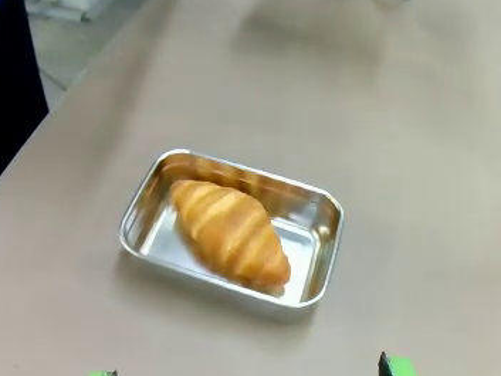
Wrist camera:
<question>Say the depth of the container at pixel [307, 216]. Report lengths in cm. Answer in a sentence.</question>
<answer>Along the camera's viewing axis, the container at pixel [307, 216] is 50.9 cm out.</answer>
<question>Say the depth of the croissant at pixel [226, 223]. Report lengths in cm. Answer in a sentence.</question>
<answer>Along the camera's viewing axis, the croissant at pixel [226, 223] is 46.6 cm out.</answer>
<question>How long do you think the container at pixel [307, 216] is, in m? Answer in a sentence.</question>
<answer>The real-world length of the container at pixel [307, 216] comes to approximately 0.194 m.</answer>
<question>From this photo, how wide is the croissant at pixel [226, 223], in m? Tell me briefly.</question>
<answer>For the croissant at pixel [226, 223], the width is 0.076 m.</answer>
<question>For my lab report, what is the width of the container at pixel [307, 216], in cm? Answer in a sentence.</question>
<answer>The physical width of the container at pixel [307, 216] comes out to 11.8 cm.</answer>
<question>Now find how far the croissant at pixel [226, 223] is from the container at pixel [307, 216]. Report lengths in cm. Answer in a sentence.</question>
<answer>The estimated distance from the croissant at pixel [226, 223] to the container at pixel [307, 216] is 9.0 cm.</answer>
